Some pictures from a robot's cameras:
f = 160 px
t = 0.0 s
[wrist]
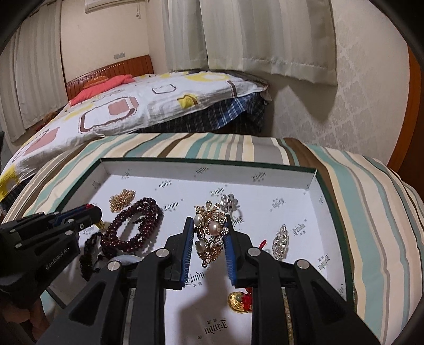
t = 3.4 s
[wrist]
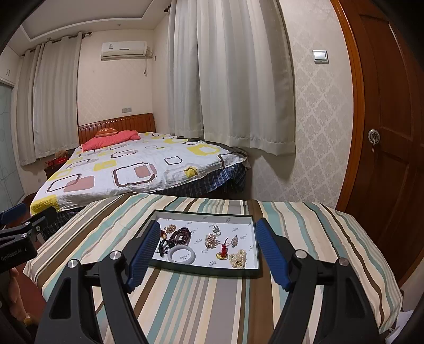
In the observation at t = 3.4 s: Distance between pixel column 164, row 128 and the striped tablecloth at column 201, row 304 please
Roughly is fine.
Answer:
Close to 2.55 m.
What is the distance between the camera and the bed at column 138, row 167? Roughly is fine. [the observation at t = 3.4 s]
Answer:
Estimated at 0.95 m.
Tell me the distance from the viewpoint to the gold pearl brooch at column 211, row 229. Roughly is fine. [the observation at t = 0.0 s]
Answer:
Its depth is about 0.11 m.
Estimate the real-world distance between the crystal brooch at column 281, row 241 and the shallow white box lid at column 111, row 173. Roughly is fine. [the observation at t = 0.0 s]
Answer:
0.27 m or so.
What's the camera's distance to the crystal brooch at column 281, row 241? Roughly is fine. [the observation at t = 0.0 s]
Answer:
The depth is 0.14 m.
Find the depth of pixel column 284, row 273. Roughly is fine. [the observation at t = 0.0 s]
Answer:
It's 0.06 m away.
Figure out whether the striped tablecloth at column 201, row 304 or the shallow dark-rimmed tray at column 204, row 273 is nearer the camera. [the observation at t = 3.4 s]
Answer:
The striped tablecloth, I think.
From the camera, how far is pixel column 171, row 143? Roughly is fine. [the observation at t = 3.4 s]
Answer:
Pixel column 171, row 143 sits about 1.52 m away.
